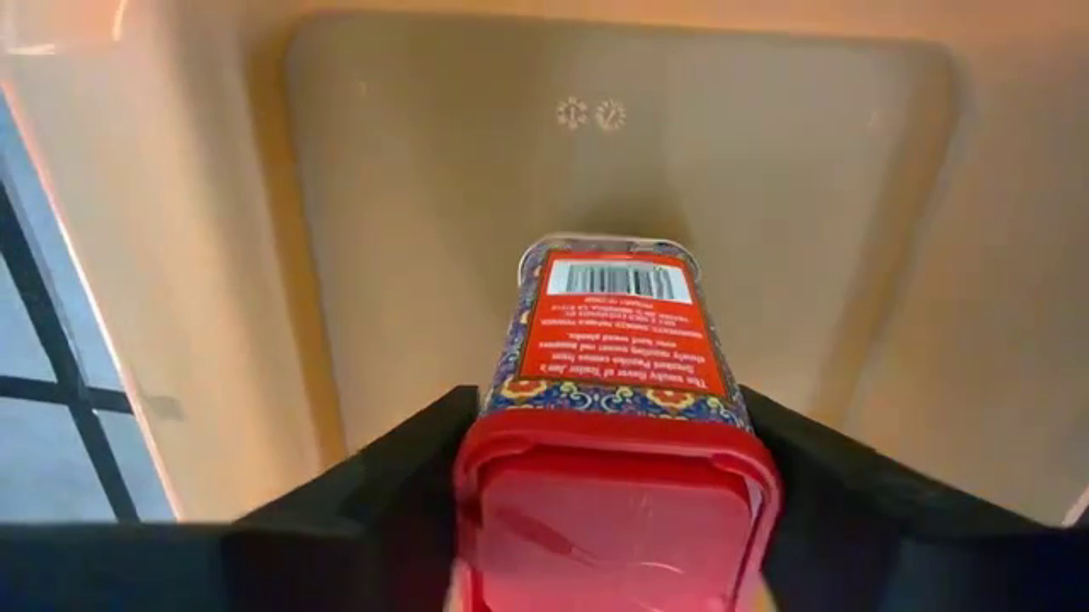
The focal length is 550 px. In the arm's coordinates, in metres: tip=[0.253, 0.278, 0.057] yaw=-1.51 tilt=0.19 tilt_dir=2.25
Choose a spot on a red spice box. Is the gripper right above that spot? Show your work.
Red spice box: at (618, 478)
Spot straight below the gripper: (600, 407)
Error right in the image ≈ 0.005 m
Error up in the image ≈ 0.011 m, ignoring height (the point only appears below the landing spot because of the viewpoint)
Image right, in the arm's axes = (cos(yaw), sin(yaw)) = (cos(-1.51), sin(-1.51)) = (0.061, -0.998)
Image up, in the arm's axes = (-sin(yaw), cos(yaw)) = (0.998, 0.061)
Move = error right × image right + error up × image up = 0.005 × (0.061, -0.998) + 0.011 × (0.998, 0.061) = (0.011, -0.004) m
Goal = tip + move = (0.253, 0.278) + (0.011, -0.004) = (0.264, 0.274) m
Distance to move = √(0.011² + (-0.004)²) = 0.012 m
Lined up (within 0.02 m)? 0.012 < 0.02, so yes
